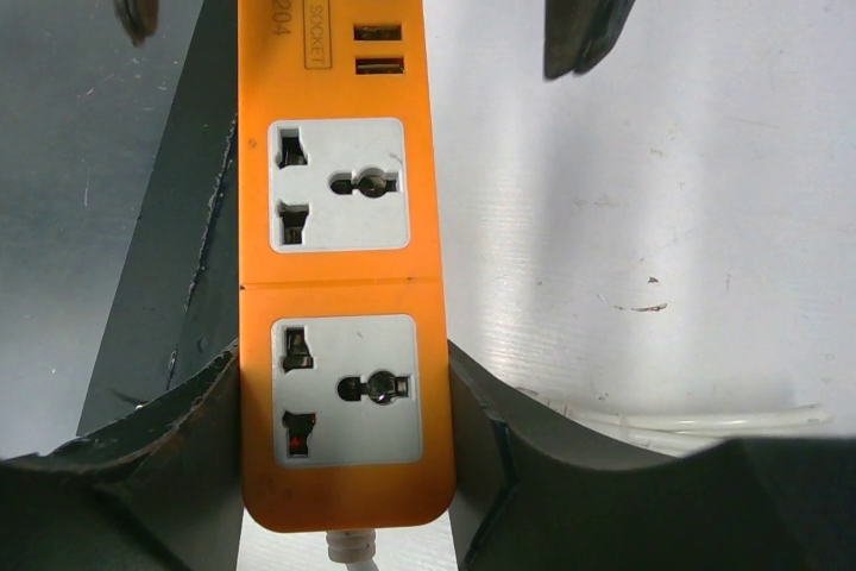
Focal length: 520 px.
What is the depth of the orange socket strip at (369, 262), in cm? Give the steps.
Actual size: about 4.9 cm
Opposite edges: (239, 266), (440, 261)
Apparent size = sqrt((440 - 239)^2 + (266 - 261)^2) = 201 px
Depth = focal length * actual size / apparent size = 520 * 4.9 / 201 = 12.7 cm
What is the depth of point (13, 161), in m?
0.463
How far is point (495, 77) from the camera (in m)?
0.341
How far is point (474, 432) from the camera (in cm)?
10.1
